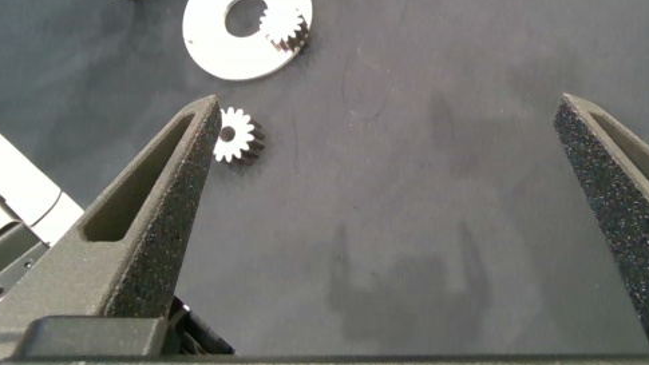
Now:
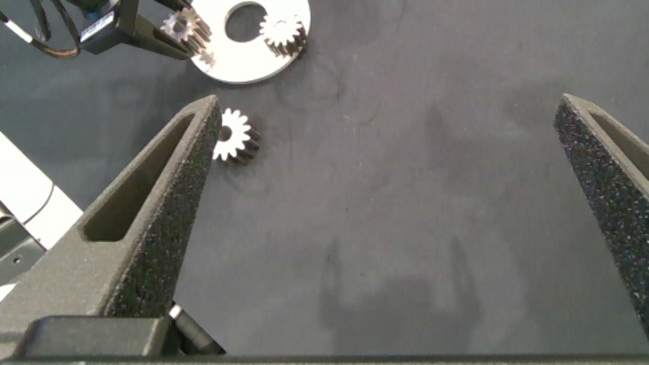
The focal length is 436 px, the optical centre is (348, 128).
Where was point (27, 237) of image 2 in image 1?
[36, 241]
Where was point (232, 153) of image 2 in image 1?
[236, 154]
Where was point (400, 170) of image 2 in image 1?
[409, 166]
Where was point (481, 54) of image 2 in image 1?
[489, 42]
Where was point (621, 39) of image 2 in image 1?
[637, 22]
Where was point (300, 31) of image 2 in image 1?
[301, 25]
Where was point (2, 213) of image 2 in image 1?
[10, 218]
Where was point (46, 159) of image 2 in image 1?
[50, 164]
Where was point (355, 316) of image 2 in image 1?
[366, 315]
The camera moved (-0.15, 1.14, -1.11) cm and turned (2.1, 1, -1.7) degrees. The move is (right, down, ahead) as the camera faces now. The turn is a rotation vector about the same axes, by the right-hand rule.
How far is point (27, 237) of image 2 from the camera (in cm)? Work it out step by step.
Same point in image 1: (36, 241)
Lens distortion: small
Without the rotation = (36, 241) rotated by (-2.1, -1, 1.7) degrees = (18, 250)
Shift in y = 250 − 237 = 13 px
Pixels from centre = 250 − 128 = 122 px
Depth = (focal length × move down − pixels from centre × move ahead) ÷ shift = (436 × 1.14 − 122 × (-1.11)) ÷ 13 = (497.04 − (-135.42)) ÷ 13 = 632.46 ÷ 13 = 48.7 cm
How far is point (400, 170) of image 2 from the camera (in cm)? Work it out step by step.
Same point in image 1: (409, 166)
Lens distortion: small
Without the rotation = (409, 166) rotated by (-2.1, -1, 1.7) degrees = (400, 184)
Shift in y = 184 − 170 = 14 px
Pixels from centre = 184 − 128 = 56 px
Depth = (focal length × move down − pixels from centre × move ahead) ÷ shift = (436 × 1.14 − 56 × (-1.11)) ÷ 14 = (497.04 − (-62.16)) ÷ 14 = 559.2 ÷ 14 = 39.9 cm
